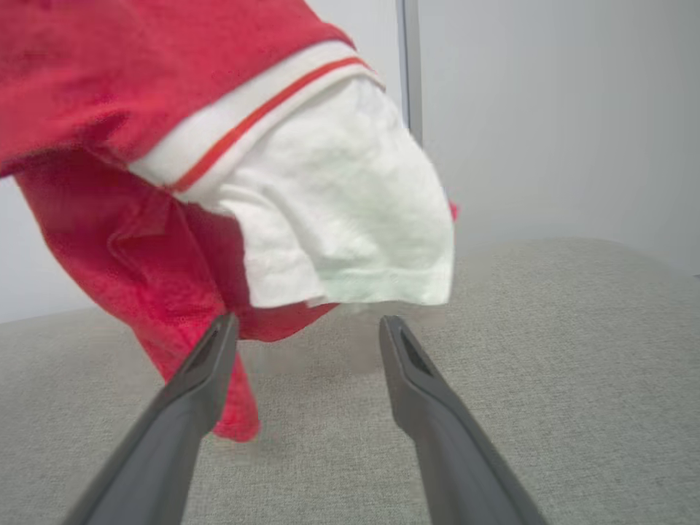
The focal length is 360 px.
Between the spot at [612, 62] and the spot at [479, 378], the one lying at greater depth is the spot at [612, 62].
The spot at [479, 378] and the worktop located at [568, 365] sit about 6.2 centimetres from each other.
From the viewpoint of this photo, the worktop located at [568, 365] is 26.0 centimetres away.
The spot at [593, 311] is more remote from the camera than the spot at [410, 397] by 23.2 centimetres.
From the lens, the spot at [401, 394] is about 8.5 centimetres away.
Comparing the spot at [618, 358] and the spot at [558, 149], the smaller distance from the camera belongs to the spot at [618, 358].
